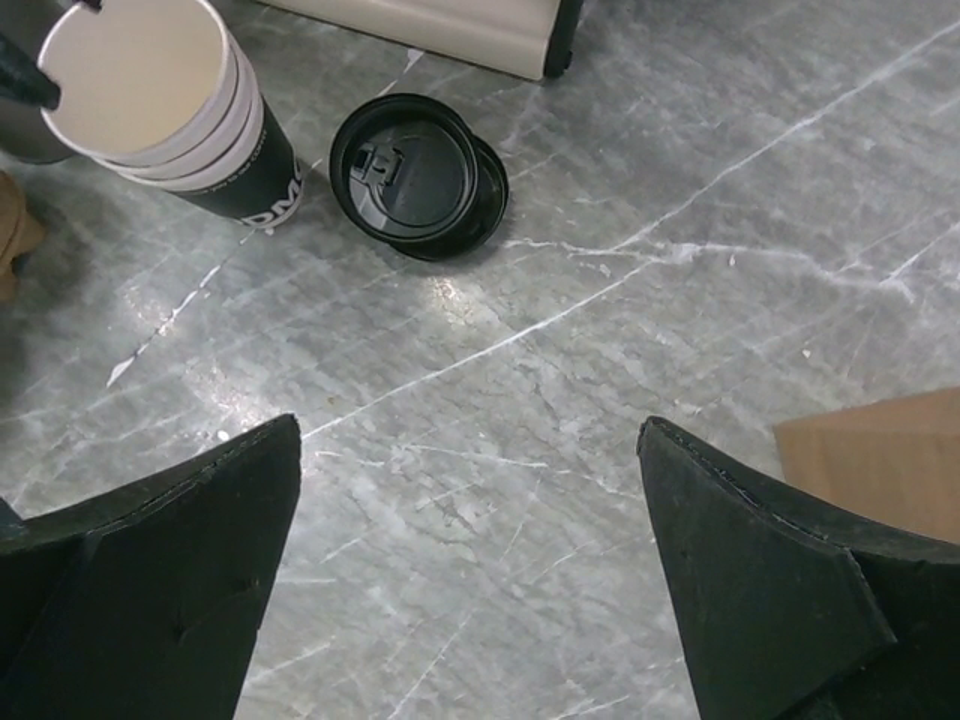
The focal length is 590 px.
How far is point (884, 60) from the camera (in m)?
0.400
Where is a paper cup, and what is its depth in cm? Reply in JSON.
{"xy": [144, 68], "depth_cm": 27.2}
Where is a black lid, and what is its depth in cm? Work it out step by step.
Location: (411, 173)
Endpoints: (351, 114), (481, 244)
Apparent span = √((481 - 351)² + (244 - 114)²) = 184 px
Actual span ≈ 11.0 cm
Depth = focal length × actual span / apparent span = 590 × 11.0 / 184 = 35.3 cm
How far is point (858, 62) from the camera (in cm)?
40.1
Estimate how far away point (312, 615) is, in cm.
37.8
